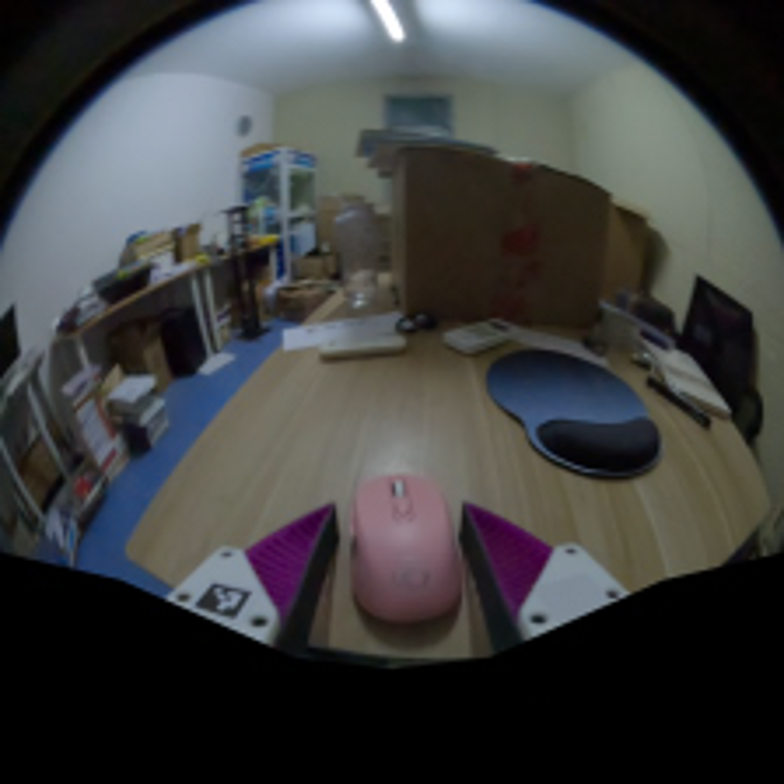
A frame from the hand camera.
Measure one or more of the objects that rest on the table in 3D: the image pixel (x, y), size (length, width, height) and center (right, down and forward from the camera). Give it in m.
- pink computer mouse: [407, 558]; [0.095, 0.059, 0.038]; [0.007, 0.092, 0.165] m

